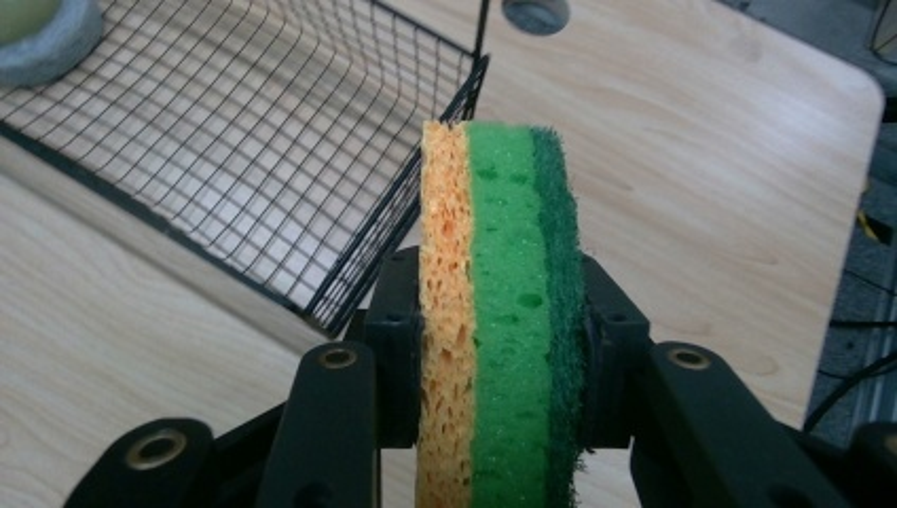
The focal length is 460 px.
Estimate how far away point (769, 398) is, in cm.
25.2
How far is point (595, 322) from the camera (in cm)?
7.9
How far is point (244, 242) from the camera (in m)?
0.252
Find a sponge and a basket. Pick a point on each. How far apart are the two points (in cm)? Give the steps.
Sponge: pixel (500, 244), depth ≈ 8.1 cm
Basket: pixel (235, 117), depth ≈ 27.6 cm
Offset in the image plane ≈ 15.9 cm
Depth offset = 27.6 - 8.1 = 19.5 cm
Straight-line distance = √(offset in the image plane² + depth offset²) = √(15.9² + 19.5²) = 25.2 cm
